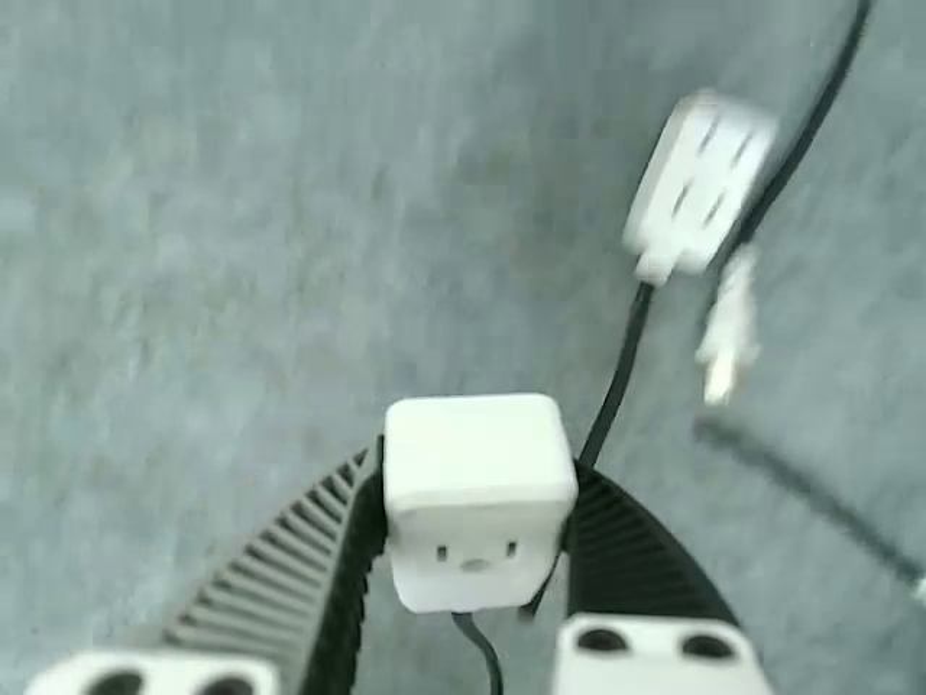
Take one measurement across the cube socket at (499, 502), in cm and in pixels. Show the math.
Physical span: about 3.1 cm
Edge pixels: (385, 508), (575, 499)
Span in the image = sqrt((575 - 385)^2 + (508 - 499)^2) = 190 px
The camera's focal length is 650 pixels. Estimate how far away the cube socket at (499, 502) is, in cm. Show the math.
Depth = focal length * physical span / span in the image = 650 * 3.1 / 190 = 10.6 cm
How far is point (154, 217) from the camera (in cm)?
20.6
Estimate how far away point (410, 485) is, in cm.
10.8
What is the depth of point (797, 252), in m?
0.222
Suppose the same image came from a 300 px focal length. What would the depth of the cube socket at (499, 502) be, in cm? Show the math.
Depth = focal length * physical span / span in the image = 300 * 3.1 / 190 = 4.9 cm
